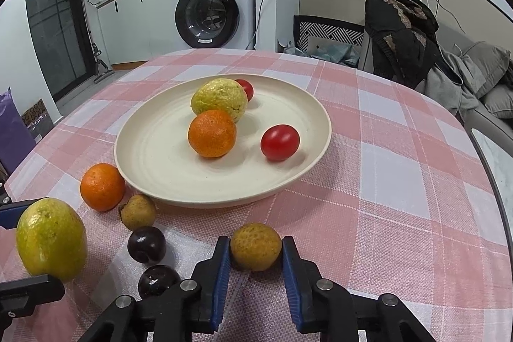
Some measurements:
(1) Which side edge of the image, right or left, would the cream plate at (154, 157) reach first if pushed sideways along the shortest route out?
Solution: Left.
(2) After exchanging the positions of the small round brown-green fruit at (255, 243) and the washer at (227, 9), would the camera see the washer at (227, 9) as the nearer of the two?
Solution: Yes.
